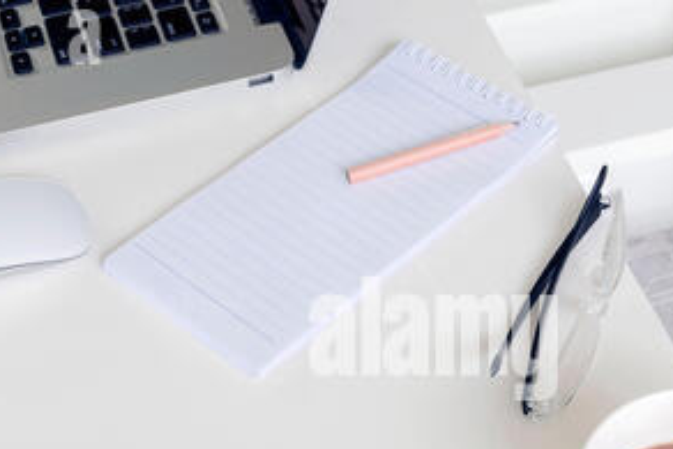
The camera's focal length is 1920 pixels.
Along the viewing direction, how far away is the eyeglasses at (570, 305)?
86.2 cm.
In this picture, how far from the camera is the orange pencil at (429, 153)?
91.6 cm.
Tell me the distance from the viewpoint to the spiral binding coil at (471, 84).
95.7 cm.
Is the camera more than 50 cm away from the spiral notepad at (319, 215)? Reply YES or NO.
YES.
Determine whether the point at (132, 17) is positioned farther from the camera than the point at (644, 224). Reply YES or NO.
NO.
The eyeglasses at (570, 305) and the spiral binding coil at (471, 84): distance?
15.4 cm.
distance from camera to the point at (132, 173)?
92.9 cm.
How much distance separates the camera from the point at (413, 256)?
88.5 cm.
